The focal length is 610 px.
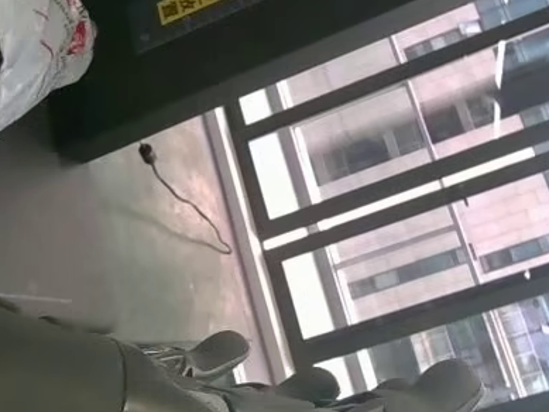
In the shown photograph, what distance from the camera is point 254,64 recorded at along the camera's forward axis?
1.513 feet

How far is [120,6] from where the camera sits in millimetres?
511

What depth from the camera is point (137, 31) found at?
1.643ft

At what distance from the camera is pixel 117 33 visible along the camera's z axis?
1.665 ft

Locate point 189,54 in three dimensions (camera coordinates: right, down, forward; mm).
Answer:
(-64, -117, 481)

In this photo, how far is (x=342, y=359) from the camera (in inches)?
99.12

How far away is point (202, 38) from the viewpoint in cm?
47.9

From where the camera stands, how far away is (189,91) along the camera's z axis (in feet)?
1.566

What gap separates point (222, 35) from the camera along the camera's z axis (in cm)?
47.3

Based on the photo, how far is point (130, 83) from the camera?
0.495 meters
